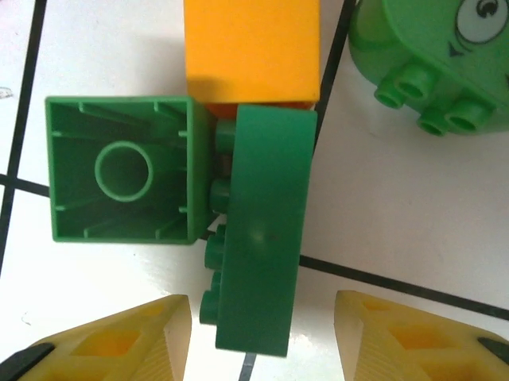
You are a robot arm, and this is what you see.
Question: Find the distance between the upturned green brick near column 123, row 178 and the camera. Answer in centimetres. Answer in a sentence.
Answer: The camera is separated from the upturned green brick near column 123, row 178 by 7.4 centimetres.

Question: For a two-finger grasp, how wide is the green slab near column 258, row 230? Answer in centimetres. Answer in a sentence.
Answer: Width-wise, the green slab near column 258, row 230 comes in at 1.9 centimetres.

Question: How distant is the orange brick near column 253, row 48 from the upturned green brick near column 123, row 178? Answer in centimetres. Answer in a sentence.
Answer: The straight-line distance between the upturned green brick near column 123, row 178 and the orange brick near column 253, row 48 is 4.3 centimetres.

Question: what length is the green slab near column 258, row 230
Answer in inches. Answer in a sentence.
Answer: Measured along its longest side, the green slab near column 258, row 230 is about 2.4 inches.

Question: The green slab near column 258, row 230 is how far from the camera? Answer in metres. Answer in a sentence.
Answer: The distance from the camera to the green slab near column 258, row 230 is 0.077 metres.

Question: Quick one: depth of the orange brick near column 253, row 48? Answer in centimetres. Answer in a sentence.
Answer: The orange brick near column 253, row 48 sits 7.2 centimetres from the camera.

